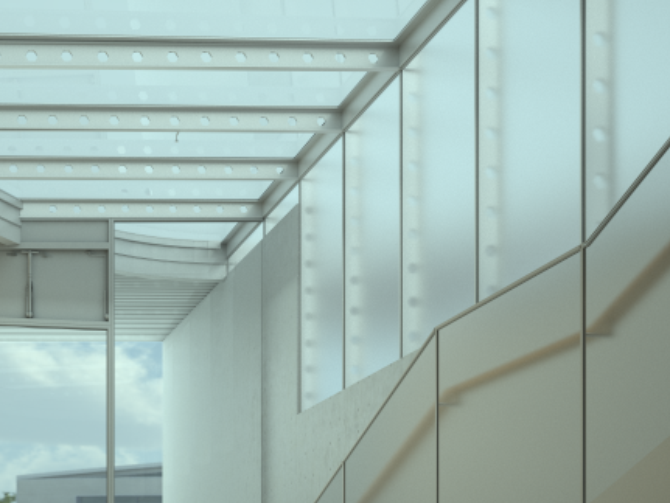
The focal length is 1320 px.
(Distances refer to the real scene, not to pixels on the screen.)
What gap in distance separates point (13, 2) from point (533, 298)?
6.62 metres

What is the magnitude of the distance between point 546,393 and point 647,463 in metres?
0.89

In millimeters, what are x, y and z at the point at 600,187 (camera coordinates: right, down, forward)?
(1619, -348, 8711)

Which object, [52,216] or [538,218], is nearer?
[538,218]

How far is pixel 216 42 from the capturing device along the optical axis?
1217 cm

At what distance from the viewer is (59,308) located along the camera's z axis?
16410 millimetres

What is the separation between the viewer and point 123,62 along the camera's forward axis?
11.9 metres

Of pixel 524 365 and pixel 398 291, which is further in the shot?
pixel 398 291

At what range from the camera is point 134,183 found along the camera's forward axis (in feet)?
53.3

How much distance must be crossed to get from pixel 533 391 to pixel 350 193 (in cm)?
836

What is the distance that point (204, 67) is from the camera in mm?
12101

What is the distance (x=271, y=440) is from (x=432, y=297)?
541 centimetres

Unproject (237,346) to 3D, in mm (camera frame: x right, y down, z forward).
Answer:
(-1220, 1177, 16884)

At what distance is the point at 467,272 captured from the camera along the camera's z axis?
10.7m

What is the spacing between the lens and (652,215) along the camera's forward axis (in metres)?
4.84

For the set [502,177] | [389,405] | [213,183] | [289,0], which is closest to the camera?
[389,405]

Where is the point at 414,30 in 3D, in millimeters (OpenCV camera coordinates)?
(645, -1799, 12297)

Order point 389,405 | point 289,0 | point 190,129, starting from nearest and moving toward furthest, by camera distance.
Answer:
point 389,405
point 289,0
point 190,129

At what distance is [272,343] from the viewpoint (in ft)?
53.8

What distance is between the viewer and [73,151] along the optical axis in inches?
584

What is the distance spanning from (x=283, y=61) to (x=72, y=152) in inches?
139

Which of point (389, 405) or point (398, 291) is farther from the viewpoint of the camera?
point (398, 291)

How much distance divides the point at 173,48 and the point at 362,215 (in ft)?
8.26
